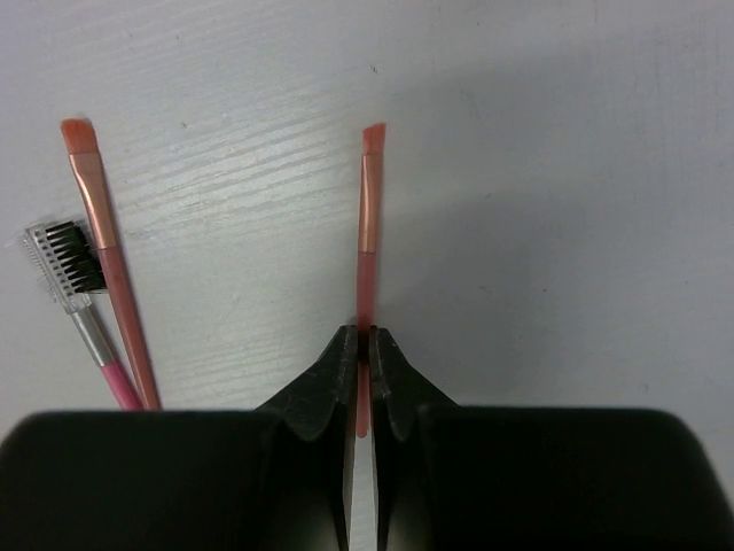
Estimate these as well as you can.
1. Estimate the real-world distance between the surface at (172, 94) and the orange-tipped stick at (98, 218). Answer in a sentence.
In the real scene, the surface at (172, 94) and the orange-tipped stick at (98, 218) are separated by 45 millimeters, point to point.
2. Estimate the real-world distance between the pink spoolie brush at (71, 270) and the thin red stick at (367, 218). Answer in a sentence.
The 3D distance between the pink spoolie brush at (71, 270) and the thin red stick at (367, 218) comes to 97 millimeters.
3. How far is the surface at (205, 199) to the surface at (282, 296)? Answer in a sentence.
The surface at (205, 199) and the surface at (282, 296) sit about 39 millimeters from each other.
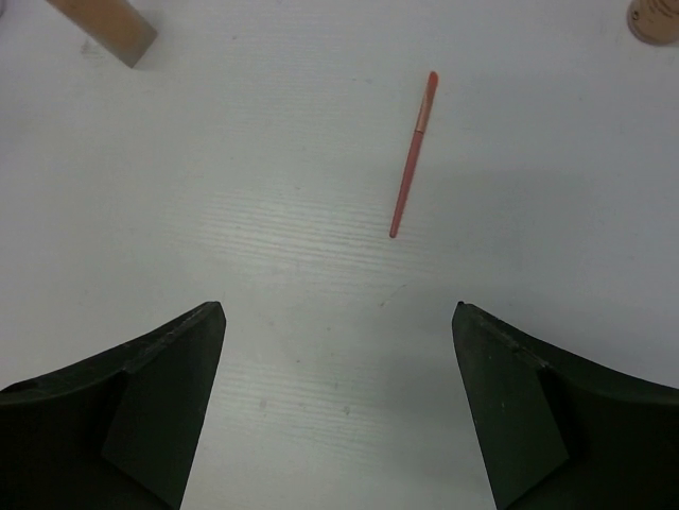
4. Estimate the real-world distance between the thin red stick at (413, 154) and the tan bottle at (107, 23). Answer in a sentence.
In the real scene, the thin red stick at (413, 154) and the tan bottle at (107, 23) are separated by 202 millimeters, point to point.
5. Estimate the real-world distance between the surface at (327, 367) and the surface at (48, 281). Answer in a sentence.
The 3D distance between the surface at (327, 367) and the surface at (48, 281) comes to 202 millimeters.
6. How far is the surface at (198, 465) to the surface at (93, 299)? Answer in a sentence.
The surface at (198, 465) and the surface at (93, 299) sit about 130 millimeters from each other.
